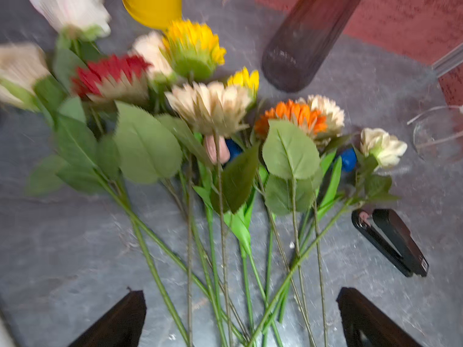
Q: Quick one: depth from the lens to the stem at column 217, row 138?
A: 0.244 metres.
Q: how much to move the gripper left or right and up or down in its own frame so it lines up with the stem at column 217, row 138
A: Left by 0.029 metres, then up by 0.021 metres.
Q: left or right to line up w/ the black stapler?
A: Right.
